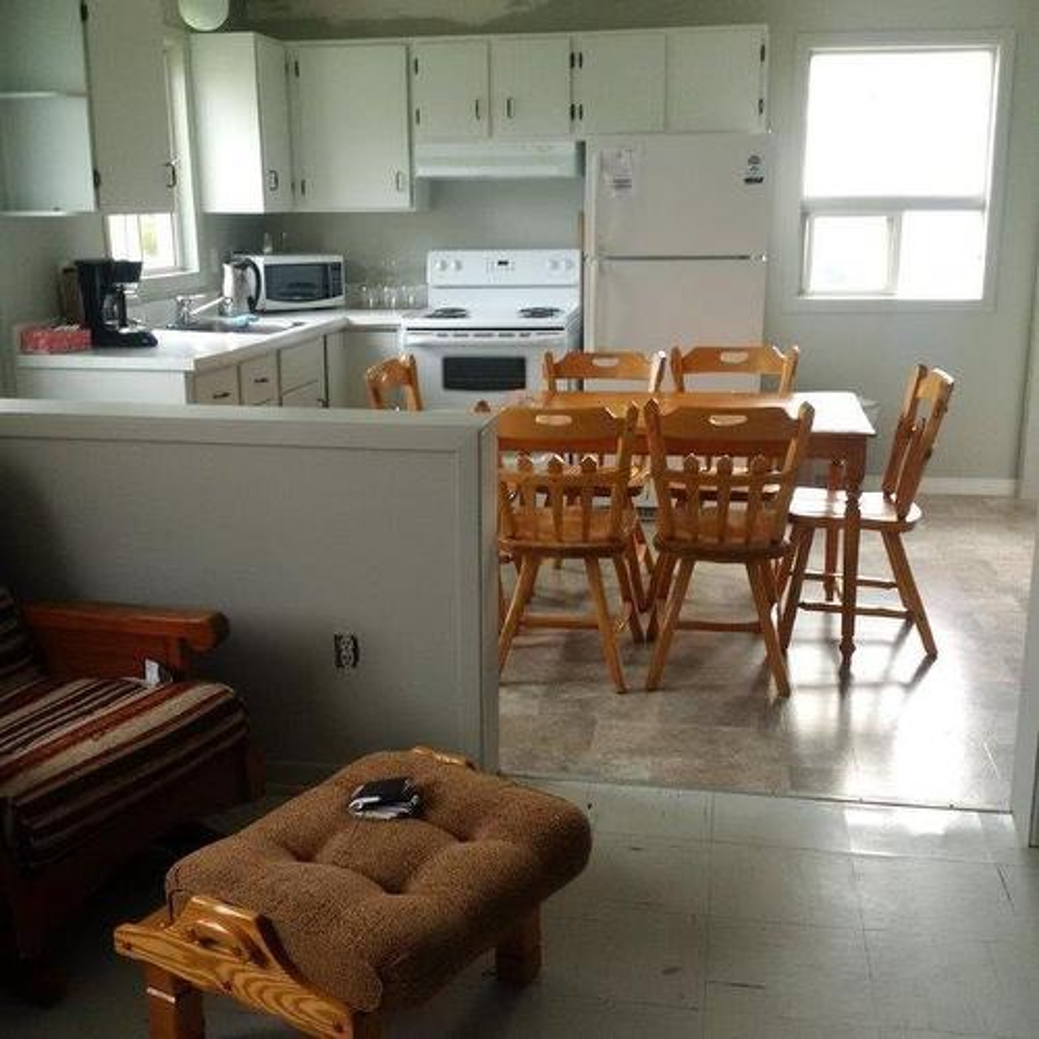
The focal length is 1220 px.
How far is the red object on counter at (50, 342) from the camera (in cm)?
417.6
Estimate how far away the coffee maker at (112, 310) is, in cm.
440.2
